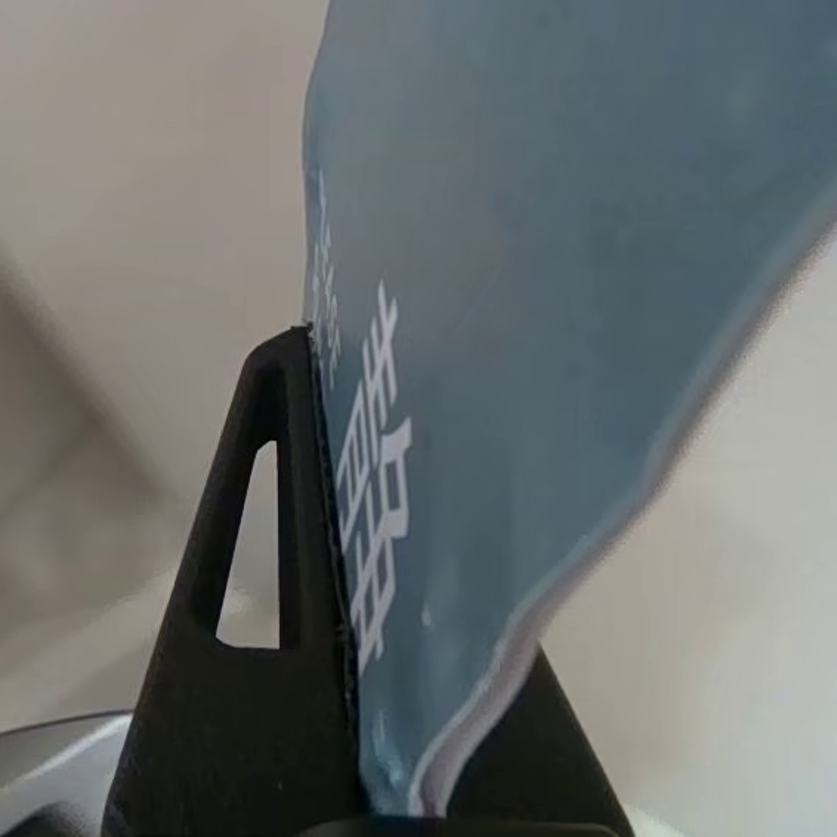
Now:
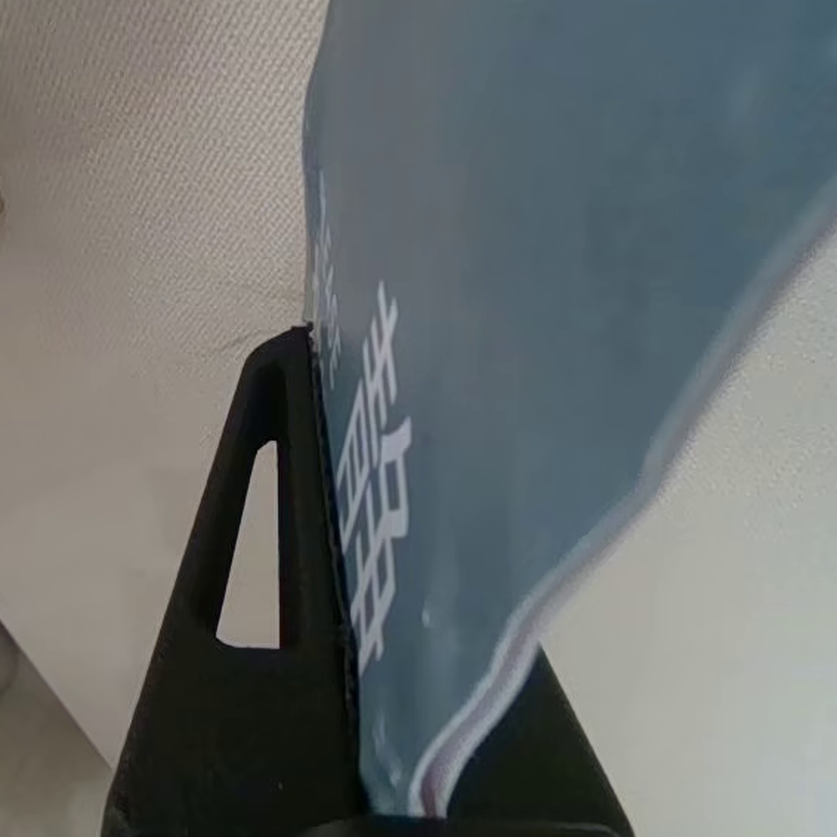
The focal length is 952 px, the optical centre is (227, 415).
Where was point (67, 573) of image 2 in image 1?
[21, 201]
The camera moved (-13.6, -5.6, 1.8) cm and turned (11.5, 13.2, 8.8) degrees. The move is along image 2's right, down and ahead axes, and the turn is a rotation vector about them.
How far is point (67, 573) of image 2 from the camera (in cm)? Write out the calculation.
Same point in image 1: (21, 201)
Lens distortion: small
Without the rotation = (21, 201) rotated by (-11.5, -13.2, -8.8) degrees = (-236, 440)
Disparity in x = -236 - 67 = -303 px
Pixels from centre = -236 - 227 = -463 px
Depth = (focal length × move right - pixels from centre × move ahead) / disparity = (952 × (-13.6) - (-463) × 1.8) / (-303) = (-12947.2 - (-833.4)) / (-303) = -12113.8 / (-303) = 40.0 cm
